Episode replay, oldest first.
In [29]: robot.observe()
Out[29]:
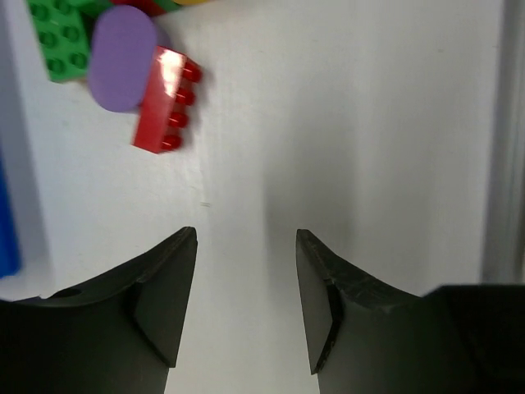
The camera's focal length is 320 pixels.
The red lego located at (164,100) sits 10.8 cm from the gripper's fingertips.
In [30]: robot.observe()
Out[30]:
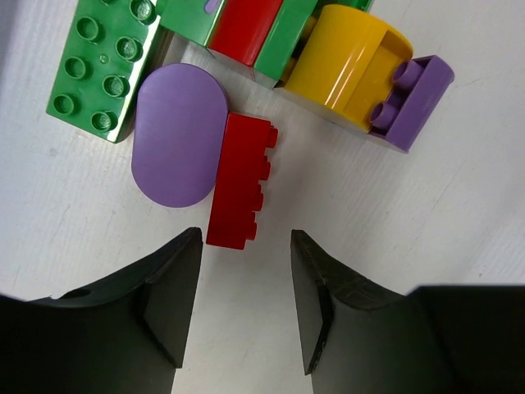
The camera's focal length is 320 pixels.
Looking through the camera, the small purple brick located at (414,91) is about 11.1 cm away.
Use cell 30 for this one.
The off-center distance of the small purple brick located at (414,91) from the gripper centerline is 6.0 cm right.
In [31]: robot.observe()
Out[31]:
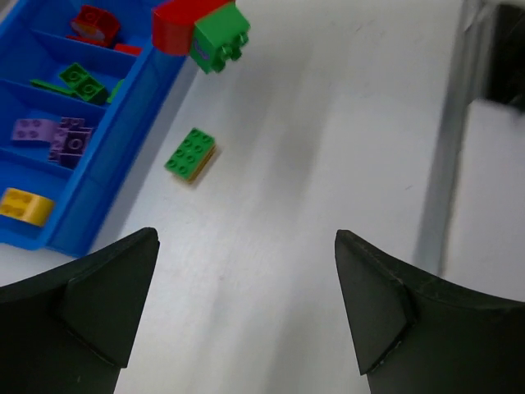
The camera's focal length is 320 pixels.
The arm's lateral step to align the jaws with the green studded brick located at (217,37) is 1.9 cm left.
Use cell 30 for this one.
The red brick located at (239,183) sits 2.5 cm from the gripper's fingertips.
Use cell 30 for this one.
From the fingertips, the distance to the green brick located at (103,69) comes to 9.4 cm.
